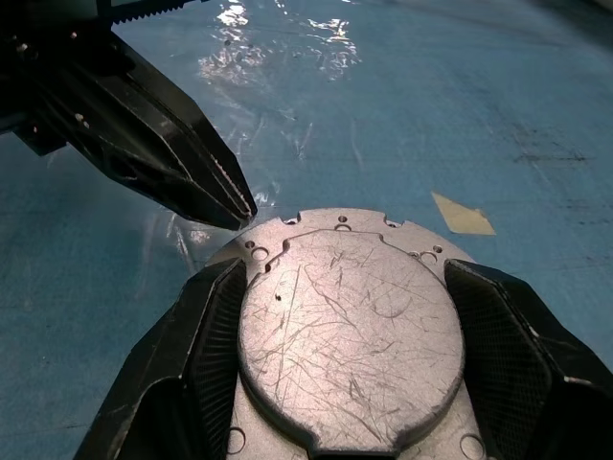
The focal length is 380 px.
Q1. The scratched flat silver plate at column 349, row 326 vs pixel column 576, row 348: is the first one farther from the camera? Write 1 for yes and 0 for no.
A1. 1

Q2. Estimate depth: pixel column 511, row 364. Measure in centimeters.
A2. 7.0 cm

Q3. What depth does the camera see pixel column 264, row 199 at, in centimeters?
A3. 18.2 cm

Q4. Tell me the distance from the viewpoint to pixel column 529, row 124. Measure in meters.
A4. 0.274 m

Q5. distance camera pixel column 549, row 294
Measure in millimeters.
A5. 173 mm

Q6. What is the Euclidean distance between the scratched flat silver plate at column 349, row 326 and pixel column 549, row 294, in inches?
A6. 5.3 in

